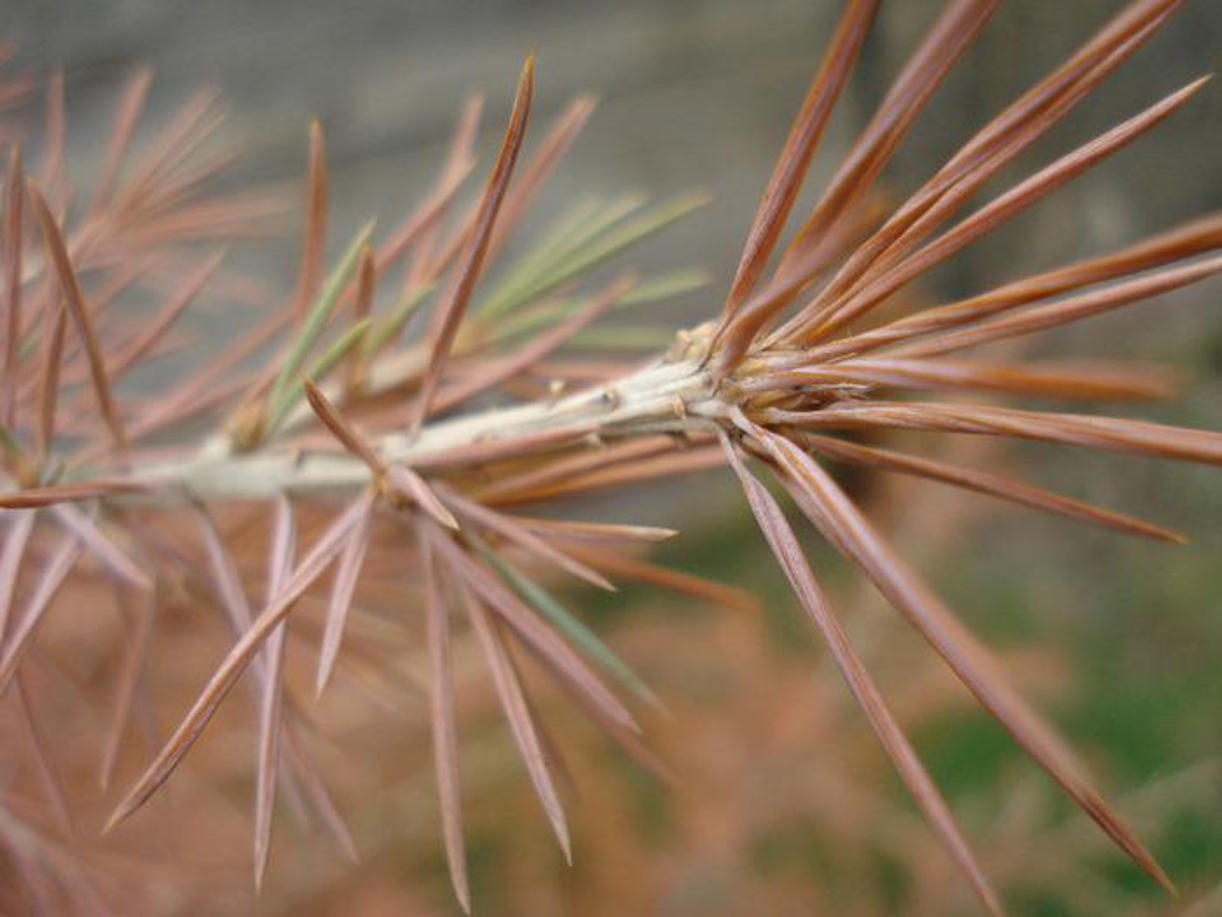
**Camera-to-brown pine needle @ [938, 627] range? Reply in plain English.**
The brown pine needle @ [938, 627] has a depth from the camera of 47 mm.

**What's the overall length of the brown pine needle @ [938, 627]? Reply in plain English.**
The estimated length of the brown pine needle @ [938, 627] is 29 mm.

